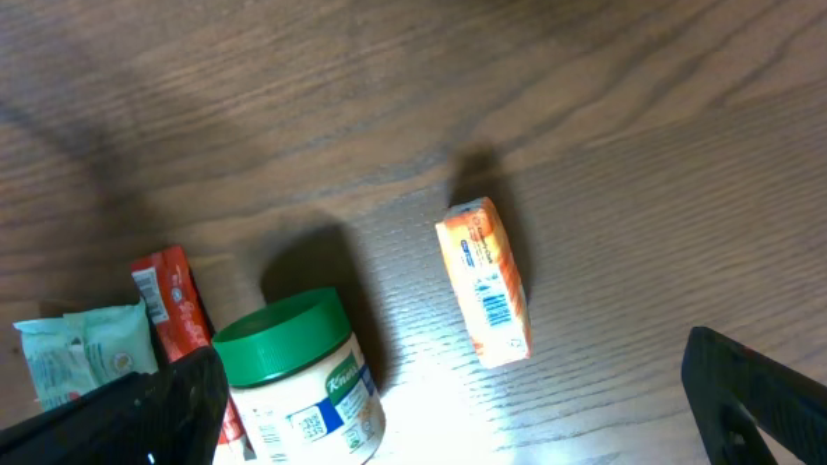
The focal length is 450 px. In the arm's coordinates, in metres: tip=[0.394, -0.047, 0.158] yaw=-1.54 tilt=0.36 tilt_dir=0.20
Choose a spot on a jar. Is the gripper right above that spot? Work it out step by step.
Jar: pixel (302, 388)
Spot straight below the gripper: (458, 269)
Error right in the picture ~ -0.072 m
Error up in the picture ~ -0.056 m
Picture right, in the arm's axes = (cos(yaw), sin(yaw)) = (cos(-1.54), sin(-1.54)) = (0.031, -1.000)
Picture up, in the arm's axes = (-sin(yaw), cos(yaw)) = (1.000, 0.031)
Move = error right * picture right + error up * picture up = -0.072 * (0.031, -1.000) + (-0.056) * (1.000, 0.031) = (-0.058, 0.070) m
Goal = tip + move = (0.394, -0.047) + (-0.058, 0.070) = (0.336, 0.023) m
Length of the move = sqrt((-0.058)**2 + 0.070**2) = 0.091 m
Lined up (within 0.02 m)? 0.091 >= 0.02, so no
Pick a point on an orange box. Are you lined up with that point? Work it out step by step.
Orange box: pixel (477, 250)
Spot straight below the gripper: (458, 269)
Error right in the picture ~ 0.008 m
Error up in the picture ~ 0.010 m
Picture right, in the arm's axes = (cos(yaw), sin(yaw)) = (cos(-1.54), sin(-1.54)) = (0.031, -1.000)
Picture up, in the arm's axes = (-sin(yaw), cos(yaw)) = (1.000, 0.031)
Move = error right * picture right + error up * picture up = 0.008 * (0.031, -1.000) + 0.010 * (1.000, 0.031) = (0.010, -0.008) m
Goal = tip + move = (0.394, -0.047) + (0.010, -0.008) = (0.404, -0.055) m
Length of the move = sqrt(0.010**2 + (-0.008)**2) = 0.013 m
Lined up (within 0.02 m)? 0.013 < 0.02, so yes
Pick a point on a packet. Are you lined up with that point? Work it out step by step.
Packet: pixel (88, 347)
Spot straight below the gripper: (458, 269)
Error right in the picture ~ -0.216 m
Error up in the picture ~ -0.057 m
Picture right, in the arm's axes = (cos(yaw), sin(yaw)) = (cos(-1.54), sin(-1.54)) = (0.031, -1.000)
Picture up, in the arm's axes = (-sin(yaw), cos(yaw)) = (1.000, 0.031)
Move = error right * picture right + error up * picture up = -0.216 * (0.031, -1.000) + (-0.057) * (1.000, 0.031) = (-0.064, 0.214) m
Goal = tip + move = (0.394, -0.047) + (-0.064, 0.214) = (0.330, 0.167) m
Length of the move = sqrt((-0.064)**2 + 0.214**2) = 0.223 m
Lined up (within 0.02 m)? 0.223 >= 0.02, so no
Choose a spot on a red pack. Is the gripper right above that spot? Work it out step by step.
Red pack: pixel (162, 277)
Spot straight below the gripper: (458, 269)
Error right in the picture ~ -0.177 m
Error up in the picture ~ -0.018 m
Picture right, in the arm's axes = (cos(yaw), sin(yaw)) = (cos(-1.54), sin(-1.54)) = (0.031, -1.000)
Picture up, in the arm's axes = (-sin(yaw), cos(yaw)) = (1.000, 0.031)
Move = error right * picture right + error up * picture up = -0.177 * (0.031, -1.000) + (-0.018) * (1.000, 0.031) = (-0.023, 0.176) m
Goal = tip + move = (0.394, -0.047) + (-0.023, 0.176) = (0.371, 0.129) m
Length of the move = sqrt((-0.023)**2 + 0.176**2) = 0.177 m
Lined up (within 0.02 m)? 0.177 >= 0.02, so no
